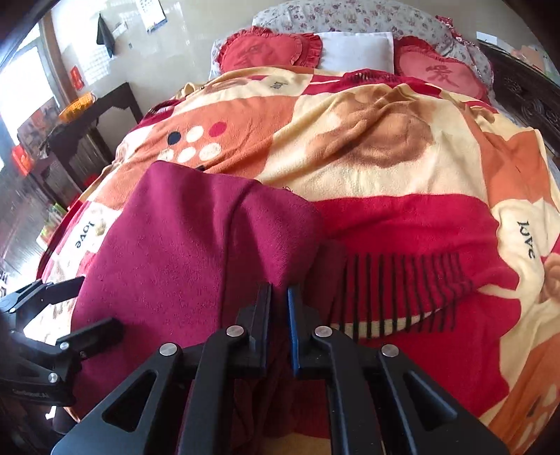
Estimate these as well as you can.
<question>How much extra depth does the point at column 102, row 234 have over the point at column 419, row 219?
1. 8.8 centimetres
2. 18.8 centimetres
3. 4.1 centimetres
4. 1.9 centimetres</question>
<answer>1.</answer>
<question>From the camera's point of view, which is nearer: the point at column 369, row 173 or the point at column 298, row 284?
1. the point at column 369, row 173
2. the point at column 298, row 284</question>
<answer>2.</answer>
<question>Calculate the distance from the point at column 146, row 229 to the point at column 419, row 219.
1. 9.0 centimetres
2. 5.6 centimetres
3. 23.2 centimetres
4. 14.4 centimetres</question>
<answer>3.</answer>
<question>What's the depth of the point at column 428, row 129 in this frame?
1. 18.8 centimetres
2. 27.0 centimetres
3. 38.7 centimetres</question>
<answer>1.</answer>
<question>I'd like to know the distance between the point at column 298, row 284 and the point at column 369, row 173.
1. 66.7 centimetres
2. 14.5 centimetres
3. 31.1 centimetres
4. 6.7 centimetres</question>
<answer>2.</answer>
<question>what depth is the point at column 389, row 230 at
1. 16.6 centimetres
2. 29.3 centimetres</question>
<answer>1.</answer>
<question>Find the distance between the point at column 146, row 229 and the camera.
1. 15.0 centimetres
2. 32.6 centimetres
3. 6.9 centimetres</question>
<answer>1.</answer>
